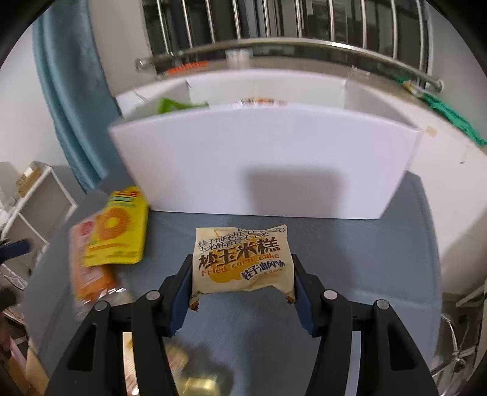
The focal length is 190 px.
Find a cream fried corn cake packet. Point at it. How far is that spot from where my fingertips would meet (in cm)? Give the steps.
Where the fingertips would meet: pixel (241, 262), depth ≈ 12.9 cm
Cream fried corn cake packet: pixel (232, 259), depth ≈ 9.3 cm
Forward = object depth - fingertip depth = 9.3 - 12.9 = -3.6 cm
Right of the fingertips ≈ -0.5 cm
Down from the fingertips ≈ -1.2 cm
Total distance = sqrt(forward^2 + right^2 + down^2) = sqrt((-3.6)^2 + (-0.5)^2 + (-1.2)^2) = 3.8 cm
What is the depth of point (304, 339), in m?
0.112
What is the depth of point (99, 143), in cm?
47.1
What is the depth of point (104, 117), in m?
0.449
